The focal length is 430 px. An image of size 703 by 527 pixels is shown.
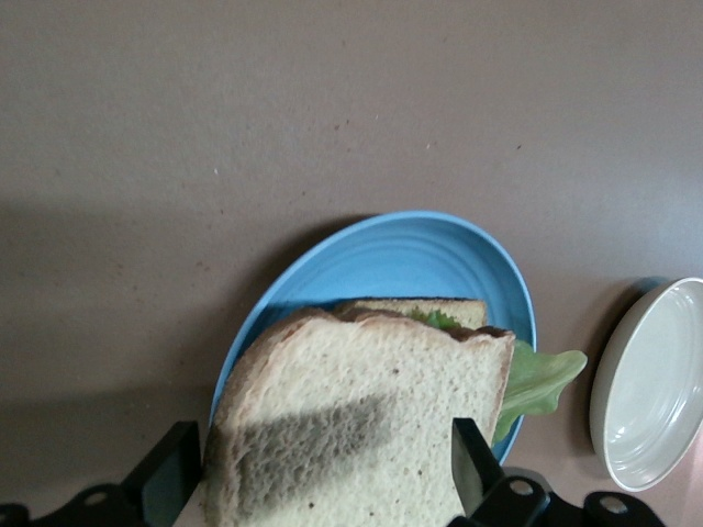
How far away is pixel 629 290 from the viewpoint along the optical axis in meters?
0.37

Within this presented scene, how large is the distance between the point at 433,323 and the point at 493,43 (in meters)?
0.17

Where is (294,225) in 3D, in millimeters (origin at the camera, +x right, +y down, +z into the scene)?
(-29, -20, 204)

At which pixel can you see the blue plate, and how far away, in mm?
[417,257], 232 mm

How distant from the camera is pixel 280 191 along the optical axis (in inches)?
7.78

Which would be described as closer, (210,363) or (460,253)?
(210,363)

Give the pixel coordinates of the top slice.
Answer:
(353, 428)

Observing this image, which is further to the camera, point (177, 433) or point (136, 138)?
point (136, 138)

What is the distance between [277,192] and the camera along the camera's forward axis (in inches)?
7.76

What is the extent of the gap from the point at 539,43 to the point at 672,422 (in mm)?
399

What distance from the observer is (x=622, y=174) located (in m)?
0.33

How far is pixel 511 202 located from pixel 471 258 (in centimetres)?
5.9

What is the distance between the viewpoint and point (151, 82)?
0.17 meters

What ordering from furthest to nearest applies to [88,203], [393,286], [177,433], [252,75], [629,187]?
[629,187] > [393,286] > [252,75] > [88,203] > [177,433]

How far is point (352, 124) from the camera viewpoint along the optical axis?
21.0 cm

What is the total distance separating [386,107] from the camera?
218mm

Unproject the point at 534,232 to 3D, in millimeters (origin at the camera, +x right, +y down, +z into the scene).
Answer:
(123, -25, 291)

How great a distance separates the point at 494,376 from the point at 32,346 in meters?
0.20

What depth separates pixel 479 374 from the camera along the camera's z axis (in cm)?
20.8
